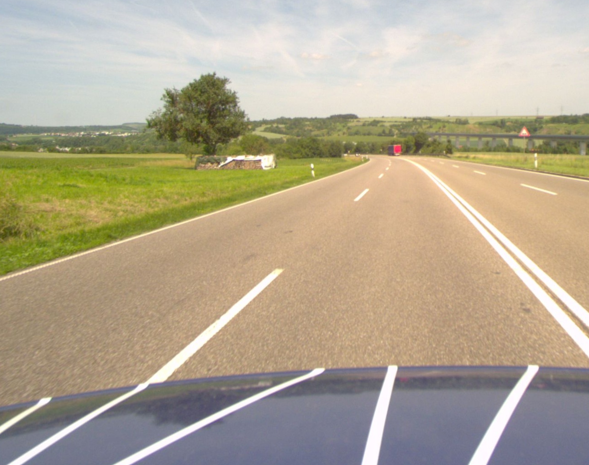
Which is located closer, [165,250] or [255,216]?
[165,250]

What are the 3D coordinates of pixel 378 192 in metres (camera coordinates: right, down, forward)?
(3.43, -1.57, 16.62)

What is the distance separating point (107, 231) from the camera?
1083cm

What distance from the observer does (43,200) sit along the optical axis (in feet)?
46.0

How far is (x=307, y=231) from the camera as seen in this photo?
9420mm

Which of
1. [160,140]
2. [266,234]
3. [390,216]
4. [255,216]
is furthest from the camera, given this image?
[160,140]

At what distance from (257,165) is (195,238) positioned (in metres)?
39.0

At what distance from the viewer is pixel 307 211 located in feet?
41.0

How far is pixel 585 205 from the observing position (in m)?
9.94

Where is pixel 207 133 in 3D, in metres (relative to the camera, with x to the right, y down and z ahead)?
(-9.53, -11.40, 49.98)

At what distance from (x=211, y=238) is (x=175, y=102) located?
1823 inches

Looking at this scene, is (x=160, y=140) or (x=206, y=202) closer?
(x=206, y=202)

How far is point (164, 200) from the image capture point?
1596 centimetres

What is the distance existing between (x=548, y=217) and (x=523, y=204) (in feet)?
6.94

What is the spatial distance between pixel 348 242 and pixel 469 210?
4549 millimetres

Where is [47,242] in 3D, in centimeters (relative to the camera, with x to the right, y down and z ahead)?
(-477, 8, 995)

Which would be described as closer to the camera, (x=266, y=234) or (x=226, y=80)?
(x=266, y=234)

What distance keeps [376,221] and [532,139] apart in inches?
997

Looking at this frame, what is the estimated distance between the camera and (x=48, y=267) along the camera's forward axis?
8013 mm

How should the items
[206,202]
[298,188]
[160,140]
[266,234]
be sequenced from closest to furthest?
[266,234], [206,202], [298,188], [160,140]

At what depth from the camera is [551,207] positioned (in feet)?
32.8

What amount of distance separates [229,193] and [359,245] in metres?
12.3

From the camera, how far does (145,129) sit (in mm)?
52709
